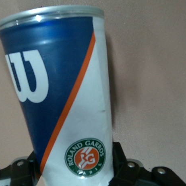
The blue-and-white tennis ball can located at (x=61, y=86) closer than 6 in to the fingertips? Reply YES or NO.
YES
